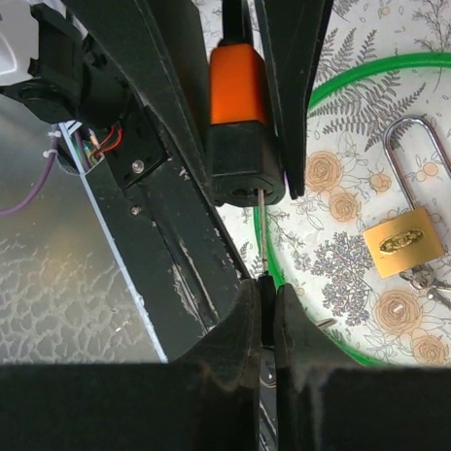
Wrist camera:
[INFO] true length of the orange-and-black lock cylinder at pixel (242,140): 0.052 m
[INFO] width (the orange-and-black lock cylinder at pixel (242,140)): 0.018 m
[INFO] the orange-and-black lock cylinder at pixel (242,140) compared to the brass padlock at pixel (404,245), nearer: the orange-and-black lock cylinder
